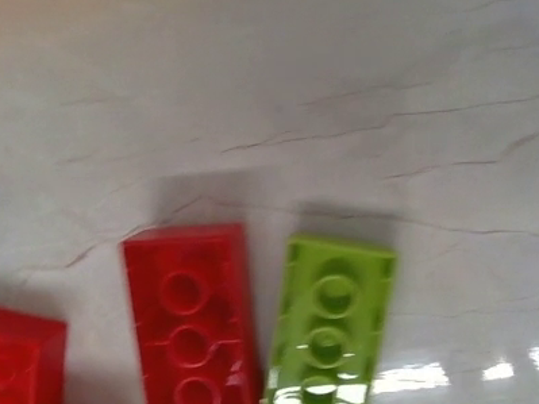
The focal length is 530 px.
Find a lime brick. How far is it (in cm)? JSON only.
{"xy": [330, 338], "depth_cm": 16.0}
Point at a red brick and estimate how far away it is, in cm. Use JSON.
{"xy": [192, 333], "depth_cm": 15.4}
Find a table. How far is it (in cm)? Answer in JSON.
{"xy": [472, 119], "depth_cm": 15.0}
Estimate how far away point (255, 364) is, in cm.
16.4
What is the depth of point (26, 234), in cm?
17.4
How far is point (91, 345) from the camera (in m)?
0.180
